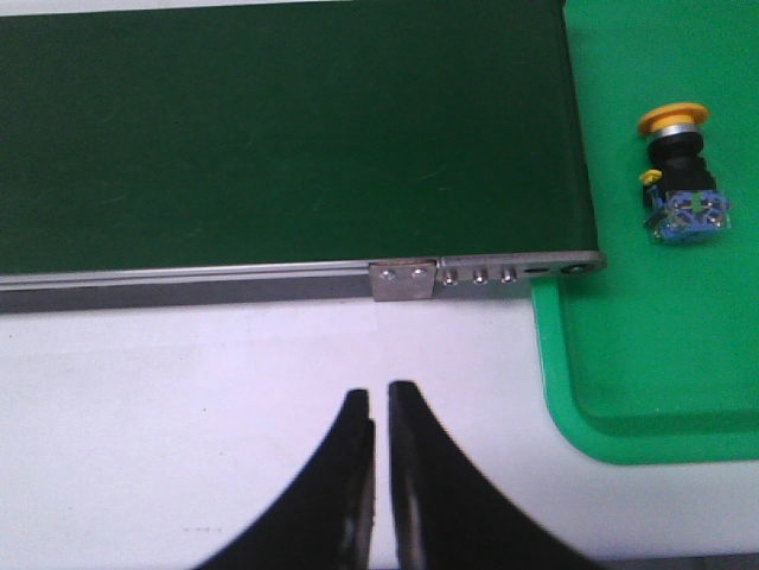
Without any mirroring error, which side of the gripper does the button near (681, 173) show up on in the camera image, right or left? Right
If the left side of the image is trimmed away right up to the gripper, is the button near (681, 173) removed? No
